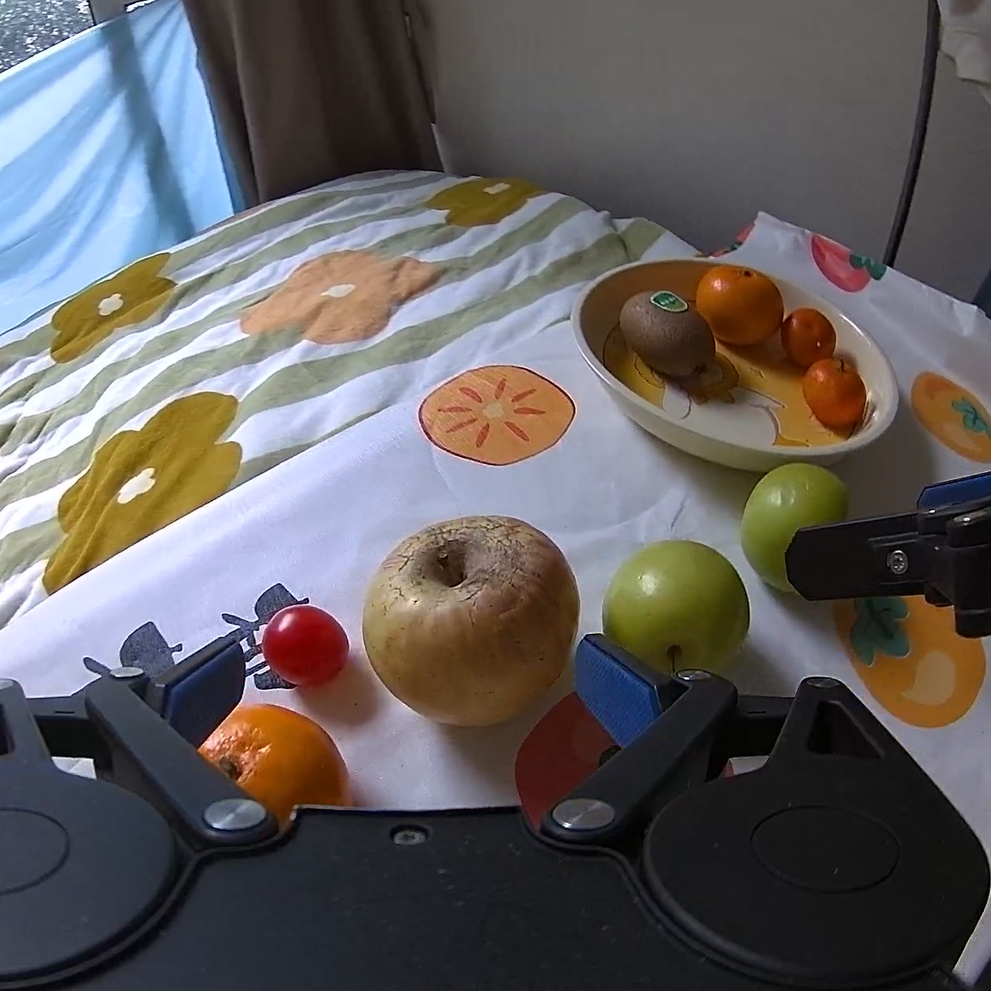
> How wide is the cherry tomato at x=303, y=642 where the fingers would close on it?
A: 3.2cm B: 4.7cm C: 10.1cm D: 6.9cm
A
